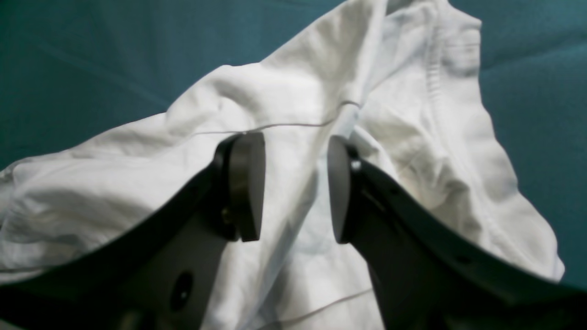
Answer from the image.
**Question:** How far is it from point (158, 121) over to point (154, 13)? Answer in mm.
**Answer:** 126 mm

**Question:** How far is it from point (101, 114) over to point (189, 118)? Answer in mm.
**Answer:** 122 mm

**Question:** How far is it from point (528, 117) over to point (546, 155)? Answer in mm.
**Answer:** 24 mm

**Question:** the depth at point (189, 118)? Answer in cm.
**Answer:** 19.3 cm

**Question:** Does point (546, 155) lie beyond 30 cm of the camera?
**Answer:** no

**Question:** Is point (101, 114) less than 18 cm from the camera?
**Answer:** no

